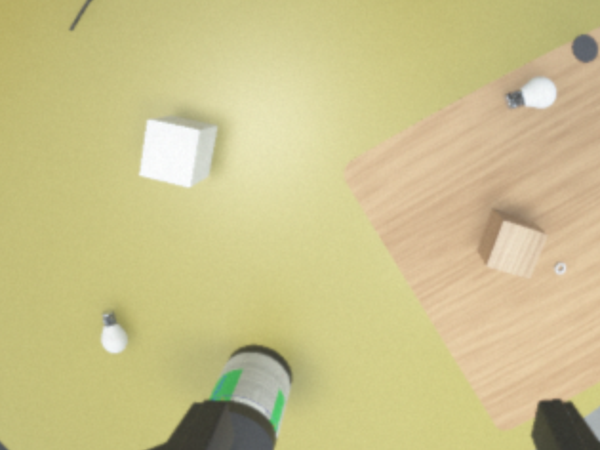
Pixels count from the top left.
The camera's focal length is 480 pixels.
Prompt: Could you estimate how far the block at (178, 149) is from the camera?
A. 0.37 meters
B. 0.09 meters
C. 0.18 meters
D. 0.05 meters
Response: A.

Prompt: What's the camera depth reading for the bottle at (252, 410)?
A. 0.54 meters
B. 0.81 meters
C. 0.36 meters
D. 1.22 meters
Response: C.

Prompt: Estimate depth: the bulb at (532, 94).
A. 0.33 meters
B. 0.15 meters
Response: A.

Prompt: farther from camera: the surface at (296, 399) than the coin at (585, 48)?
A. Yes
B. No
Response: A.

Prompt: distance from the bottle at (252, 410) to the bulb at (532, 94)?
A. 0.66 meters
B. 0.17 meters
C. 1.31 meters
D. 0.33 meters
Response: D.

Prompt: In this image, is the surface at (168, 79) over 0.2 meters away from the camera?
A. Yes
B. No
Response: A.

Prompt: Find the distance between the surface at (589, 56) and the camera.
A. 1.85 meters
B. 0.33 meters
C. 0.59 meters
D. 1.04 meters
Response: B.

